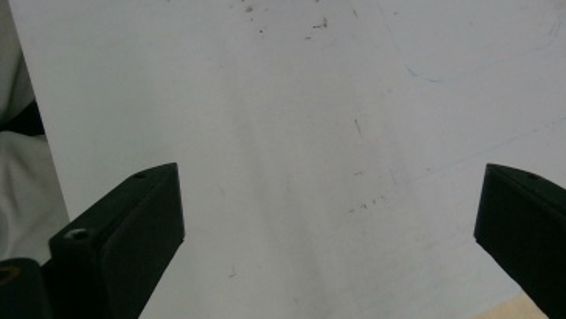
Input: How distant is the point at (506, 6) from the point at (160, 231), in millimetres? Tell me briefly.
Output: About 378 millimeters apart.
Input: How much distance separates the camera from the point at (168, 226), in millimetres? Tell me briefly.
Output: 88 millimeters, roughly.
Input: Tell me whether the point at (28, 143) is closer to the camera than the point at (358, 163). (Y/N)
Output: N
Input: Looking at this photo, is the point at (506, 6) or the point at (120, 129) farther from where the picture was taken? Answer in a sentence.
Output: The point at (506, 6) is farther.
